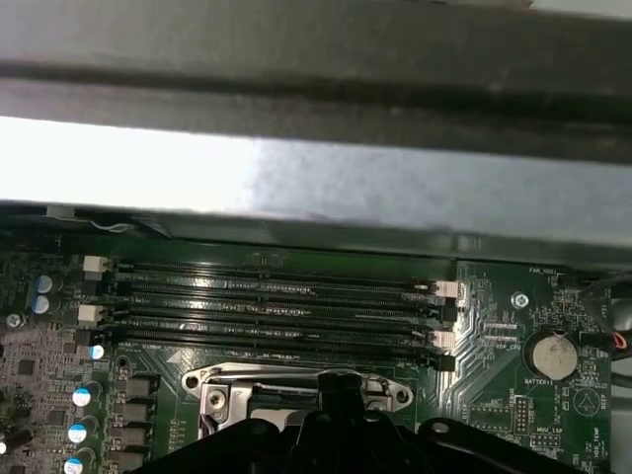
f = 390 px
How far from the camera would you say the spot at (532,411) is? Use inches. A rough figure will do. 7 in
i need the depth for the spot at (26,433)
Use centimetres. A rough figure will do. 17 cm
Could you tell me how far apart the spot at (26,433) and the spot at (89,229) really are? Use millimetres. 93 mm
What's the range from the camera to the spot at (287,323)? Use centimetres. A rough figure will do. 18 cm
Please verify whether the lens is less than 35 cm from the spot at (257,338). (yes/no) yes
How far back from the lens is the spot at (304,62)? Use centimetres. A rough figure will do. 3 cm
